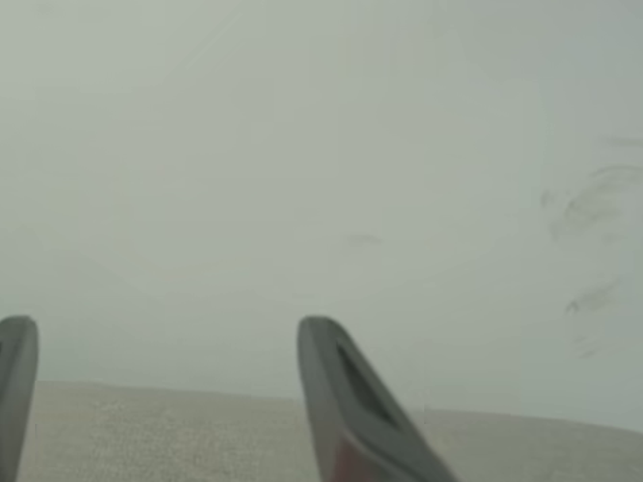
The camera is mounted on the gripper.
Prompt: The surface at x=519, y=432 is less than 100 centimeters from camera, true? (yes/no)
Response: yes

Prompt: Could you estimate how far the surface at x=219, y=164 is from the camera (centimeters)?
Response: It's roughly 60.2 centimeters from the lens.

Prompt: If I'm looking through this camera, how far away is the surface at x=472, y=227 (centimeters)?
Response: About 64.6 centimeters from the camera.

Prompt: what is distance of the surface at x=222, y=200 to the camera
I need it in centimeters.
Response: The surface at x=222, y=200 sits about 61.1 centimeters away.

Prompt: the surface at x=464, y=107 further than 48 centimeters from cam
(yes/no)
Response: yes

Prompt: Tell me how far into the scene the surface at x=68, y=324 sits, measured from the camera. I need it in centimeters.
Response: Roughly 62.4 centimeters.

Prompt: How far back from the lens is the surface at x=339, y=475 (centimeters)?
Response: Close to 8.6 centimeters.

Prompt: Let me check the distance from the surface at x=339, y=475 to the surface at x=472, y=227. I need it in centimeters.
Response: ~57.6 centimeters

